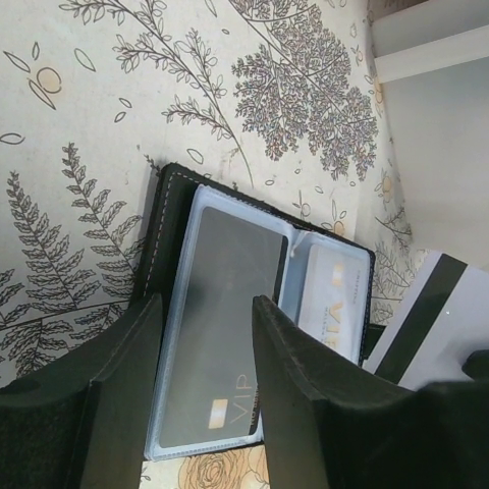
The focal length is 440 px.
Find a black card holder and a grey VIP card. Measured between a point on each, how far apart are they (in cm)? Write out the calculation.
Black card holder: pixel (180, 180), depth ~ 15.3 cm
Grey VIP card: pixel (239, 252), depth ~ 17.1 cm
Gap in the image plane ~ 3.3 cm
Depth gap = 17.1 - 15.3 = 1.8 cm
Distance = sqrt(gap in the image plane**2 + depth gap**2) = sqrt(3.3**2 + 1.8**2) = 3.8 cm
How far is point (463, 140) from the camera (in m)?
0.238
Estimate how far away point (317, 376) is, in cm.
8.0
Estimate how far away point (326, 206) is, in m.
0.226
